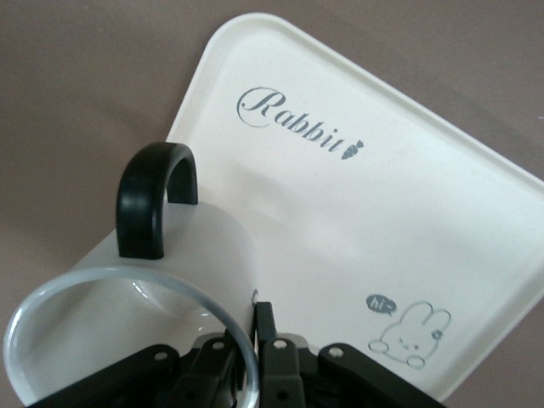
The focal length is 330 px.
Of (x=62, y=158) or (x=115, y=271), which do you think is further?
(x=62, y=158)

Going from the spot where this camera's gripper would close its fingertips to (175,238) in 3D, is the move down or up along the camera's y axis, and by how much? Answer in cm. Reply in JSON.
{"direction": "up", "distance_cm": 5.0}

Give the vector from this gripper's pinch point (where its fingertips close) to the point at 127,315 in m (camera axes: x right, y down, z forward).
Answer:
(-0.070, -0.003, 0.014)

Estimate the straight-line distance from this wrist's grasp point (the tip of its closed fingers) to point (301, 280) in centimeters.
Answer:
9.6

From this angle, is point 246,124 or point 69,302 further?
point 246,124

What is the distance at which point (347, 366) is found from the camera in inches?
4.13

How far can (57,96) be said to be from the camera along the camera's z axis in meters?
0.206

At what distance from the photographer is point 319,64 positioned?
203 mm

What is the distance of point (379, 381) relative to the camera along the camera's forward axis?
0.323 feet

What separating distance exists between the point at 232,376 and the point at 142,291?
4.22 inches

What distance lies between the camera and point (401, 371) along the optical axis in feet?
0.955

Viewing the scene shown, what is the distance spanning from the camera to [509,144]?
0.228 meters

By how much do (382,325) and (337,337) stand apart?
0.039m

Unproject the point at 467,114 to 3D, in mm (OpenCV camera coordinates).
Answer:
(130, -63, 220)

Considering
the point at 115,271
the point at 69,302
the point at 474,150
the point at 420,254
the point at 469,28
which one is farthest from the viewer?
the point at 420,254

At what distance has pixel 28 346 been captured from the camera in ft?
0.397

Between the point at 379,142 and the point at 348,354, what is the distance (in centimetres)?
15.1

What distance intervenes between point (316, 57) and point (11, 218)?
23.7cm

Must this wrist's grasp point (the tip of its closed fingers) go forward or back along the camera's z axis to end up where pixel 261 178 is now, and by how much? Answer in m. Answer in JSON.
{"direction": "forward", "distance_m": 0.061}

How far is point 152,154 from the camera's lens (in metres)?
0.119

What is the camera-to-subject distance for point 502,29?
20.3cm

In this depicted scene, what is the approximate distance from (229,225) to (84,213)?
0.127 m

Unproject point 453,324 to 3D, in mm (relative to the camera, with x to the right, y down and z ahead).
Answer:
(150, 98, 275)

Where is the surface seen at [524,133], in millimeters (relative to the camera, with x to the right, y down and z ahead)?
(173, -51, 225)

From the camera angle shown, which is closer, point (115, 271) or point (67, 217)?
point (115, 271)

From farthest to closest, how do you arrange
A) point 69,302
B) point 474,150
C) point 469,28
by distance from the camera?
point 474,150 → point 469,28 → point 69,302

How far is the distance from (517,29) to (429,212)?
12.6 cm
